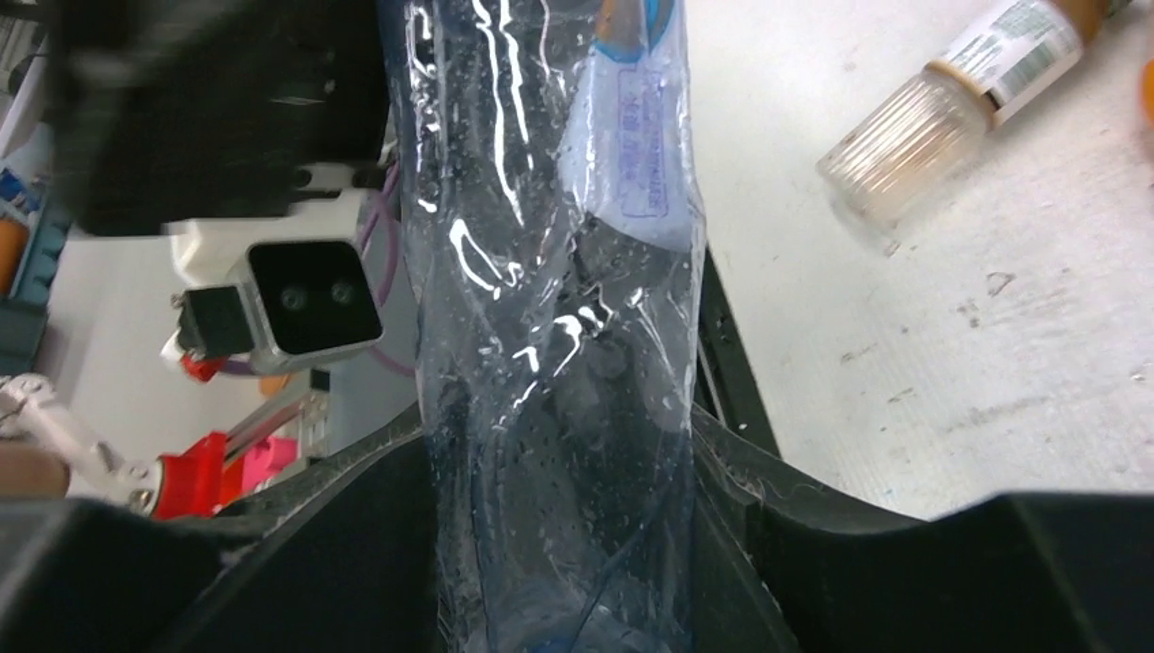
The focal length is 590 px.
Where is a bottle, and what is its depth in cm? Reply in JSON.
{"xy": [1024, 44], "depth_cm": 29.4}
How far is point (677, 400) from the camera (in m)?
0.090
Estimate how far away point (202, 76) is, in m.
0.134
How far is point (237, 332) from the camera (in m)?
0.193
